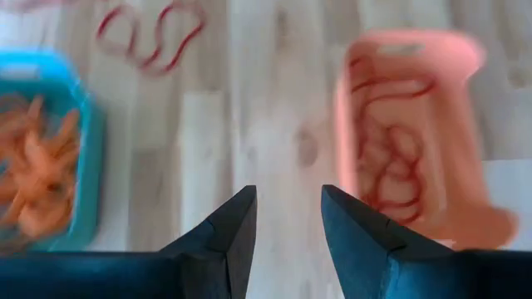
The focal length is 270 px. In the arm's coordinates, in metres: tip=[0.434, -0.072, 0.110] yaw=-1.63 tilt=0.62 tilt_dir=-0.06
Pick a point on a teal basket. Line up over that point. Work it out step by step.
Teal basket: pixel (37, 73)
Going straight down, the gripper lands at: (281, 213)
Gap right in the picture: about -0.182 m
Gap up in the picture: about 0.099 m
Picture right, in the arm's axes = (cos(yaw), sin(yaw)) = (cos(-1.63), sin(-1.63)) = (-0.059, -0.998)
Picture up, in the arm's axes = (-sin(yaw), cos(yaw)) = (0.998, -0.059)
Move = gap right * picture right + gap up * picture up = -0.182 * (-0.059, -0.998) + 0.099 * (0.998, -0.059) = (0.110, 0.176) m
Target = tip + move = (0.434, -0.072) + (0.110, 0.176) = (0.544, 0.104) m
Distance to move = sqrt(0.110^2 + 0.176^2) = 0.208 m
Lined up already (within 0.02 m)? 0.208 >= 0.02, so no
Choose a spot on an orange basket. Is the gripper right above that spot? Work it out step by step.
Orange basket: pixel (411, 163)
Going straight down, the gripper lands at: (281, 213)
Gap right in the picture: about 0.112 m
Gap up in the picture: about 0.042 m
Picture right, in the arm's axes = (cos(yaw), sin(yaw)) = (cos(-1.63), sin(-1.63)) = (-0.059, -0.998)
Picture up, in the arm's axes = (-sin(yaw), cos(yaw)) = (0.998, -0.059)
Move = gap right * picture right + gap up * picture up = 0.112 * (-0.059, -0.998) + 0.042 * (0.998, -0.059) = (0.035, -0.114) m
Target = tip + move = (0.434, -0.072) + (0.035, -0.114) = (0.469, -0.186) m
Distance to move = sqrt(0.035^2 + (-0.114)^2) = 0.119 m
Lined up (within 0.02 m)? 0.119 >= 0.02, so no
